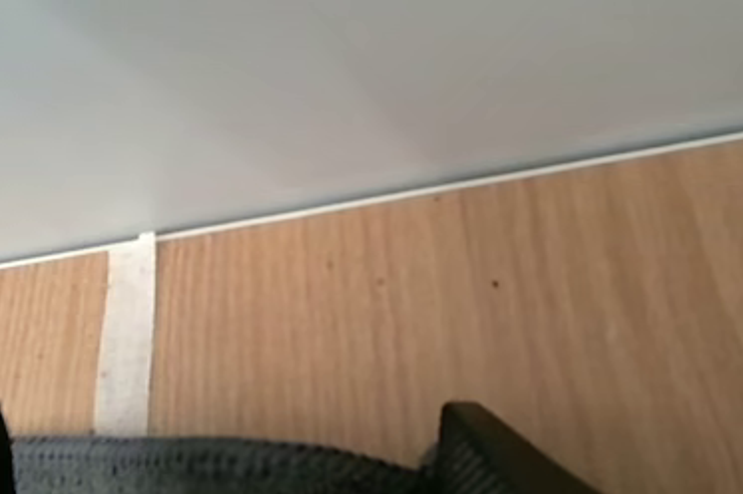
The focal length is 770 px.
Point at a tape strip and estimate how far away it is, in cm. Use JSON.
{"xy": [122, 387], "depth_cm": 14.4}
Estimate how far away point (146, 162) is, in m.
0.132
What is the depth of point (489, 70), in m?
0.113
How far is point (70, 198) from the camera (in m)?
0.143
